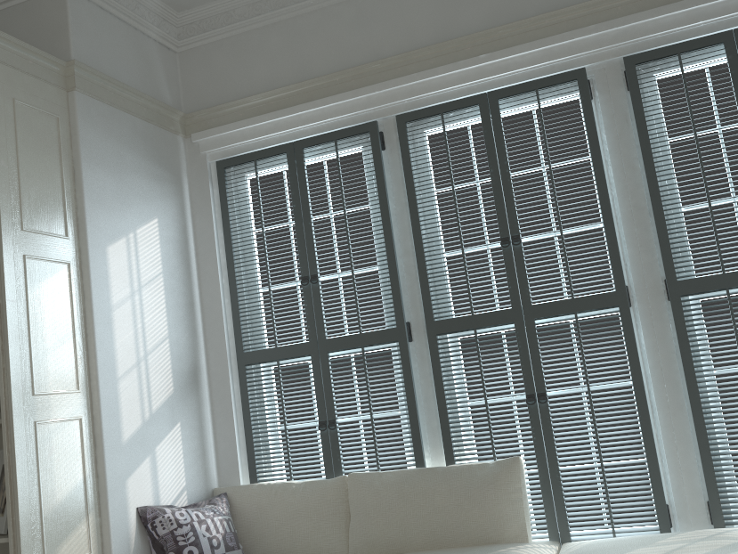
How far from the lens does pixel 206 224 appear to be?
13.0 feet

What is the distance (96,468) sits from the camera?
309 centimetres

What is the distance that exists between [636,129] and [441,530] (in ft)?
5.99

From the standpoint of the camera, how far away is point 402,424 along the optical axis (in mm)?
3474

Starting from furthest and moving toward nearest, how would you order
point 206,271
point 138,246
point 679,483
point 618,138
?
1. point 206,271
2. point 138,246
3. point 618,138
4. point 679,483

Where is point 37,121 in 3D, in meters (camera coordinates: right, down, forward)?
(-1.30, -0.61, 3.12)

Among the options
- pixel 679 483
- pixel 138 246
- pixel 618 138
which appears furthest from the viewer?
pixel 138 246

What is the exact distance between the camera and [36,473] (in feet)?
9.21

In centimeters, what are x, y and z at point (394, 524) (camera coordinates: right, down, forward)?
(11, 102, 329)

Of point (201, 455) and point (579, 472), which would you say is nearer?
point (579, 472)

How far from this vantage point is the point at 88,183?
10.8 ft

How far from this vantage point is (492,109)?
345 cm

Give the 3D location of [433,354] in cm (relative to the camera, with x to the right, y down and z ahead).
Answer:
(28, 34, 345)

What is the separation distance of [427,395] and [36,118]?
1977mm

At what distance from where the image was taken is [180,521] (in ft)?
10.7

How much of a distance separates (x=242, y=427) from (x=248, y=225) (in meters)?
0.98

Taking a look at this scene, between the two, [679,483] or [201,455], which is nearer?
[679,483]

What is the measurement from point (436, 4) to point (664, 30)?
1.02 metres

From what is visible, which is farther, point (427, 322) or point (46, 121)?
point (427, 322)

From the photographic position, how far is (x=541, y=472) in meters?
3.24

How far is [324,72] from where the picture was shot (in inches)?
149

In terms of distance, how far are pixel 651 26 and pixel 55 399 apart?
2.79 metres

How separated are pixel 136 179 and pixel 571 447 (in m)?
2.23
